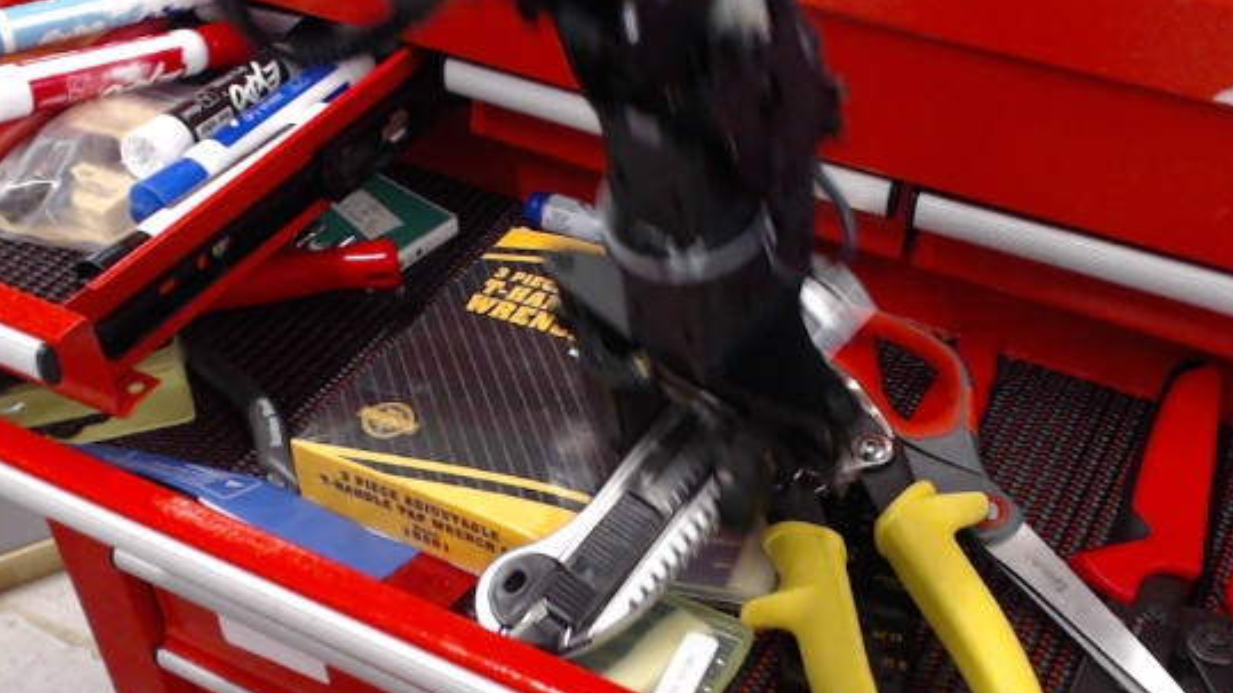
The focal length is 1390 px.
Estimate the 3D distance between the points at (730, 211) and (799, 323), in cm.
5.6
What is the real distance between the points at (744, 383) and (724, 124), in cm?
8.8
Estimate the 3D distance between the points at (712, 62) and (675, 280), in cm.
6.3
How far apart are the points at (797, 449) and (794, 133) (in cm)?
9.0
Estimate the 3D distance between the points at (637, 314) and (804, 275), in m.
0.047
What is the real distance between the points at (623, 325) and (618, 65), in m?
0.076
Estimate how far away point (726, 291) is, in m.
0.330
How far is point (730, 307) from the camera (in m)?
0.337
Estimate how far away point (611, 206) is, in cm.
32.5
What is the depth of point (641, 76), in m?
0.298
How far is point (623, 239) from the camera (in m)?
0.319
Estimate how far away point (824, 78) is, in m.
0.296
